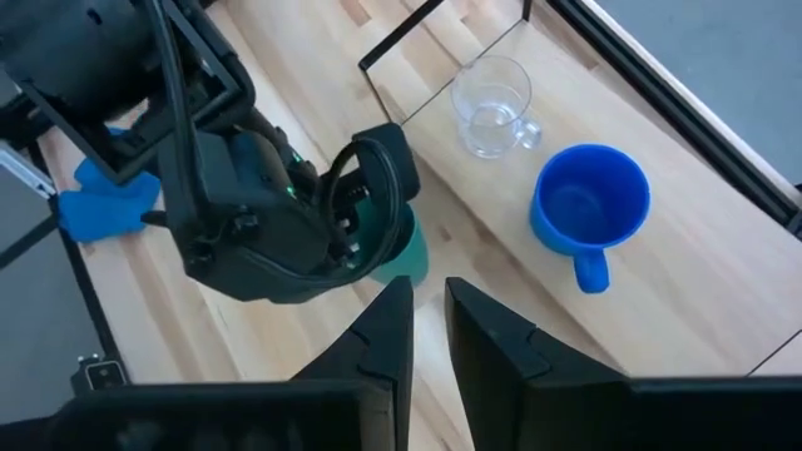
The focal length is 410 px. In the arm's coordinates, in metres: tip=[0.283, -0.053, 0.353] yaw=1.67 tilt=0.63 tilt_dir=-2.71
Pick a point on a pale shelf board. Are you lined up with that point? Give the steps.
Pale shelf board: pixel (683, 301)
Spot straight below the gripper: (484, 315)
Gap right in the image ~ 0.185 m
Gap up in the image ~ 0.011 m
Image right, in the arm's axes = (cos(yaw), sin(yaw)) = (cos(1.67), sin(1.67)) = (-0.099, 0.995)
Image up, in the arm's axes = (-sin(yaw), cos(yaw)) = (-0.995, -0.099)
Move = gap right * image right + gap up * image up = 0.185 * (-0.099, 0.995) + 0.011 * (-0.995, -0.099) = (-0.029, 0.183) m
Goal = tip + move = (0.283, -0.053) + (-0.029, 0.183) = (0.254, 0.130) m
Distance to move = sqrt((-0.029)**2 + 0.183**2) = 0.185 m
Lined up (within 0.02 m)? 0.185 >= 0.02, so no
